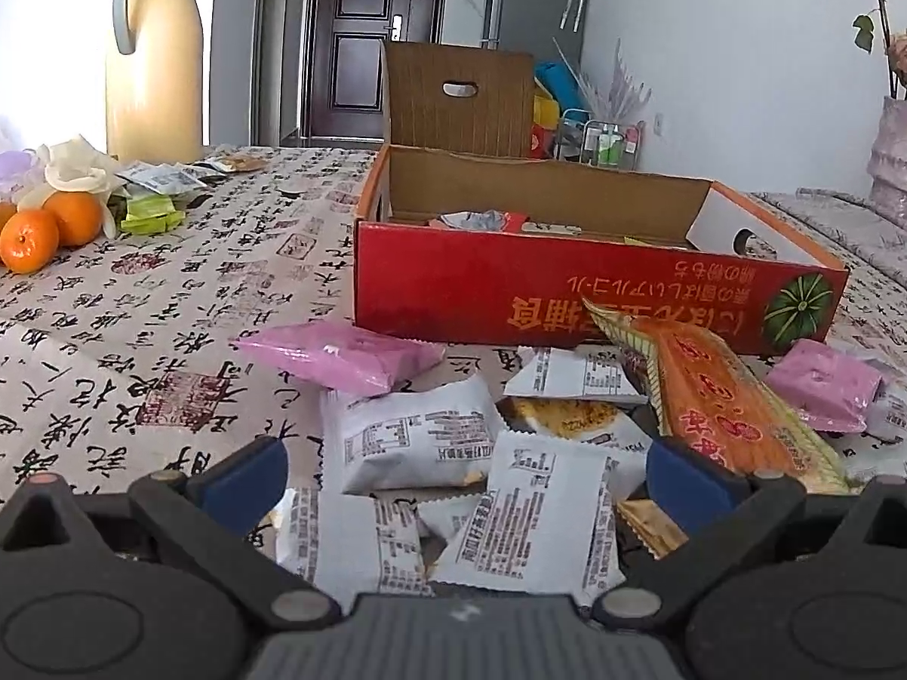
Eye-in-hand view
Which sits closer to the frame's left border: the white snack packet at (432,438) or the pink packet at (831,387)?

the white snack packet

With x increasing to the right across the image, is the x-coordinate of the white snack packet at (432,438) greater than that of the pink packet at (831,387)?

no

